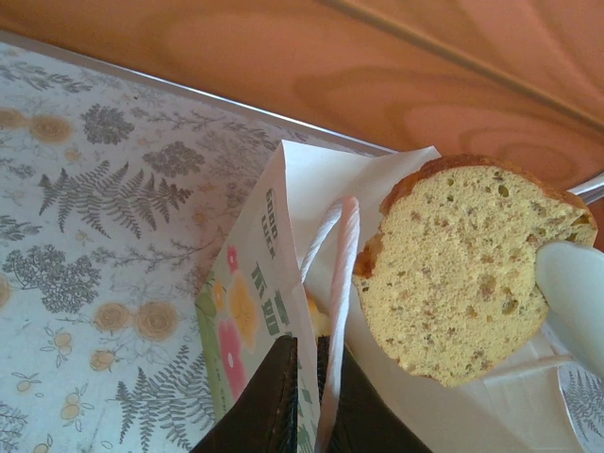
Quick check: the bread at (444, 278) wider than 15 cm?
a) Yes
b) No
b
